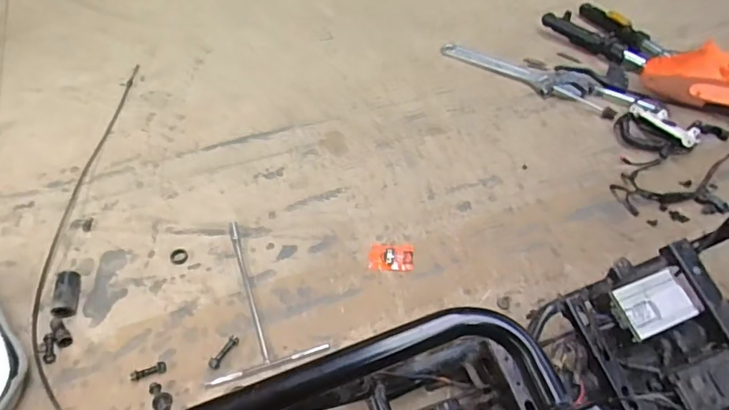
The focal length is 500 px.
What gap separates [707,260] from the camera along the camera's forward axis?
826 mm

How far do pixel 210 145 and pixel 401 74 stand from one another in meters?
0.47

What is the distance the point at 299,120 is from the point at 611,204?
65.1 centimetres

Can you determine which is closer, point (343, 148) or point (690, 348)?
point (690, 348)

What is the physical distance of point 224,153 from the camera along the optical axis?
3.520 feet

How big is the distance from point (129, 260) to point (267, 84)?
20.91 inches

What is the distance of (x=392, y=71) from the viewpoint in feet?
3.95

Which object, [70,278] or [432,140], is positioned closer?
[70,278]

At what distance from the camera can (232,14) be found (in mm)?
1459

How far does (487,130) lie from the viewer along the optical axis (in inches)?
41.72

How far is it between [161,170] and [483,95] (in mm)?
715

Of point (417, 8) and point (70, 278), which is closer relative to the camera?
point (70, 278)

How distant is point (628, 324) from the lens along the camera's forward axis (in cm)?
63.5

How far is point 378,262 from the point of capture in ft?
2.82

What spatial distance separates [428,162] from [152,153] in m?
0.59

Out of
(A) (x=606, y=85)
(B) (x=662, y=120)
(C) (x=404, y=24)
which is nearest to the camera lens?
(B) (x=662, y=120)

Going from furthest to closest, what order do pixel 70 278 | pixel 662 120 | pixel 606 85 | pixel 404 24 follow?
pixel 404 24, pixel 606 85, pixel 662 120, pixel 70 278

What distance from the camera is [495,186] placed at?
953 mm

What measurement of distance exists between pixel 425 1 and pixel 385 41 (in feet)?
0.62

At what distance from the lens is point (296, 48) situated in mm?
1307

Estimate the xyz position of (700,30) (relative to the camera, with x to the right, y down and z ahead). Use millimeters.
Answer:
(795, -412, 1192)

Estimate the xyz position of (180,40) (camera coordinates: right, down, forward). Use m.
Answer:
(-0.507, -0.452, 1.385)

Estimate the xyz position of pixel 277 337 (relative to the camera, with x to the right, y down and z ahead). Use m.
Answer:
(-0.134, 0.204, 0.774)
